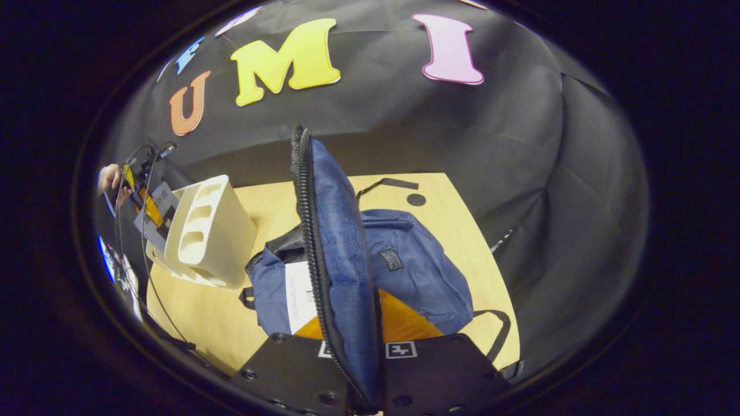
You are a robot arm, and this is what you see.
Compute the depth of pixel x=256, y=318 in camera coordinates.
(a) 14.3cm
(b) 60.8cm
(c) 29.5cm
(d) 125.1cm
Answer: c
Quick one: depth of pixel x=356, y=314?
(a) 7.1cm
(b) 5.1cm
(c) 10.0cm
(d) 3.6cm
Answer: a
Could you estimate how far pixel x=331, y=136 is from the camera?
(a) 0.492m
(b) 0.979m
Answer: a
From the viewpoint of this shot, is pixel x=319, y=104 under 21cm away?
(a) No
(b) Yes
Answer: a
